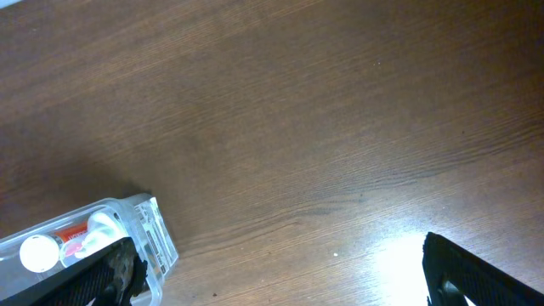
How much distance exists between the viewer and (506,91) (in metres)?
0.369

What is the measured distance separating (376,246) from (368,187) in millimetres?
84

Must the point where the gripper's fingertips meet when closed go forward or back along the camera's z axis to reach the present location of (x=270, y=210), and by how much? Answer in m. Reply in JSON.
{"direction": "forward", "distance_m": 0.292}

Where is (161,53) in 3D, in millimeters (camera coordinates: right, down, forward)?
(-150, -136, 380)

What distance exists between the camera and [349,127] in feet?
1.238

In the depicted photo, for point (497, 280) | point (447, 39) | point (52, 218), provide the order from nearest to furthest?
point (497, 280) → point (447, 39) → point (52, 218)

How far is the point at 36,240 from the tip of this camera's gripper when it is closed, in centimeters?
26.8

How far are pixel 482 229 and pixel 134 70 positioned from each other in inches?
20.89

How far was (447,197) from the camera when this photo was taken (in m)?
0.378

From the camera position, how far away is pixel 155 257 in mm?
331

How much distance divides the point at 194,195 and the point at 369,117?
0.266 m

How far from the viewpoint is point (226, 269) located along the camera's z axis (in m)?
0.393

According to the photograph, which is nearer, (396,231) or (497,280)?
(497,280)

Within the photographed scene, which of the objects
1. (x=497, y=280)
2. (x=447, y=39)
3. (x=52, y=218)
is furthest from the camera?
(x=52, y=218)

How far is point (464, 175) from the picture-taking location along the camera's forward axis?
37.6 cm

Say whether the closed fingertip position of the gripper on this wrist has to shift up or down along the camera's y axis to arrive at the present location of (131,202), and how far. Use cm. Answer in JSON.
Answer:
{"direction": "down", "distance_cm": 2.7}

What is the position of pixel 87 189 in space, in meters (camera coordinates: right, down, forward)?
(-0.261, 0.053, 0.391)

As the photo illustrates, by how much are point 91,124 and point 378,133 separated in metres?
0.401

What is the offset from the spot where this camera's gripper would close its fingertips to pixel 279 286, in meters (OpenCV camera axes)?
(0.014, 0.158, 0.297)

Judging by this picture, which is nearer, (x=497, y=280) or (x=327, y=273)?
(x=497, y=280)

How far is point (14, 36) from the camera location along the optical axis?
38.5 centimetres

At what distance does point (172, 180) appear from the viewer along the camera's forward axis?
15.27 inches

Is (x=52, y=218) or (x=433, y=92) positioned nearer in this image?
(x=433, y=92)

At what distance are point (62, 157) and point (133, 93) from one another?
14.0cm

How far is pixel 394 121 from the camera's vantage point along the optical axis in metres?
0.375

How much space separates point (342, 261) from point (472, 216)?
0.189 meters

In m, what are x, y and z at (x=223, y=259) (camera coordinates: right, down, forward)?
(-0.065, 0.153, 0.392)
